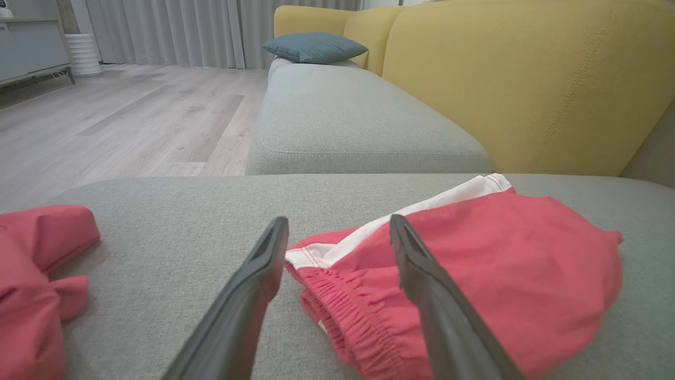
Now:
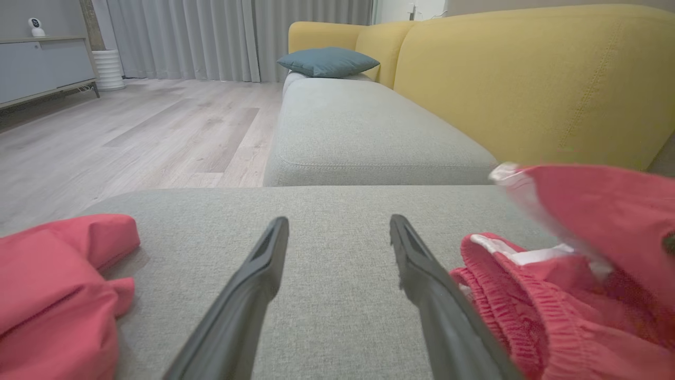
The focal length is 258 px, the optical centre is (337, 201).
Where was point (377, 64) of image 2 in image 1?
[366, 50]
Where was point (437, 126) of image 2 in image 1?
[425, 114]
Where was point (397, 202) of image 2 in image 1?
[383, 191]
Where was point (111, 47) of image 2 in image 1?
[86, 31]
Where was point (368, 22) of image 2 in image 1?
[356, 7]
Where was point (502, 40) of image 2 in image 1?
[492, 25]
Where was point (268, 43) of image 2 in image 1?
[253, 28]
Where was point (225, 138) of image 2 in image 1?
[208, 126]
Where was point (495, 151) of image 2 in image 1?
[483, 138]
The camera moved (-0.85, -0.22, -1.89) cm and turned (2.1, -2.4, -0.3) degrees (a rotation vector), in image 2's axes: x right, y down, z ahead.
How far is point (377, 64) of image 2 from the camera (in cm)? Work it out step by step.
In image 1: (366, 50)
Lens distortion: small
Corrected for the turn = (366, 50) rotated by (-2.1, 2.4, 0.3) degrees = (377, 62)
Parallax in y = 62 - 64 = -2 px, too small to triangulate
Depth ≈ 161.3 cm
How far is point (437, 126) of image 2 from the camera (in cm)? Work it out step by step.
In image 1: (425, 114)
Lens distortion: small
Corrected for the turn = (425, 114) rotated by (-2.1, 2.4, 0.3) degrees = (437, 124)
Parallax in y = 124 - 126 = -2 px, too small to triangulate
Depth ≈ 73.4 cm
